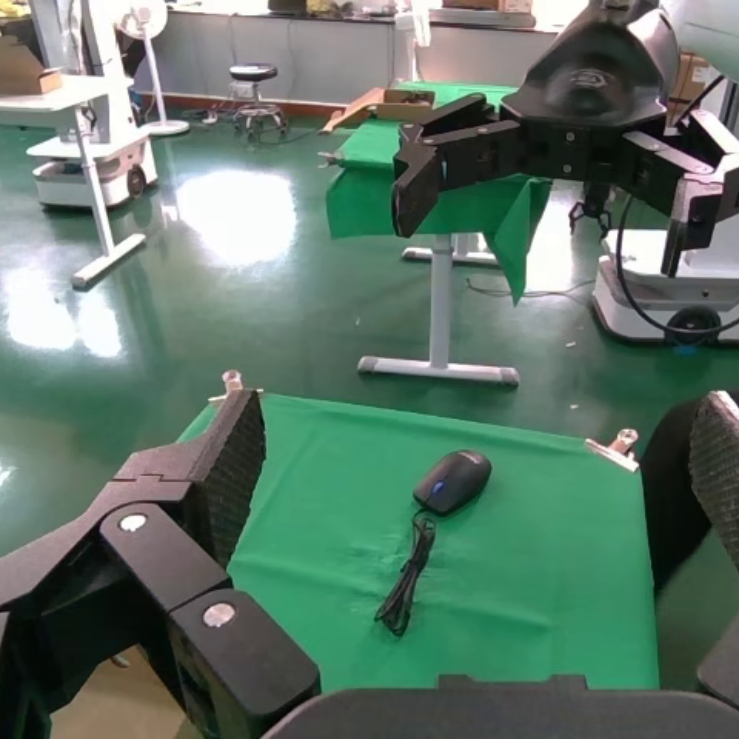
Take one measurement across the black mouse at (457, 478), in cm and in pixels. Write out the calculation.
Physical size: about 8.6 cm
Edges: (428, 508), (481, 455)
Size in pixels = sqrt((481 - 428)^2 + (508 - 455)^2) = 75 px
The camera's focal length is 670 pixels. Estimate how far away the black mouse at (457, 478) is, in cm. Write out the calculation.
Distance from the camera = focal length * physical size / size in pixels = 670 * 8.6 / 75 = 76.8 cm
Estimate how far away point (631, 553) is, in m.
0.700
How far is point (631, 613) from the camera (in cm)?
63.8
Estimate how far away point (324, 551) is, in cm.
69.0
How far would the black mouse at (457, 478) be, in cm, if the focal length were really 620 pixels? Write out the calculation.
Distance from the camera = focal length * physical size / size in pixels = 620 * 8.6 / 75 = 71.1 cm
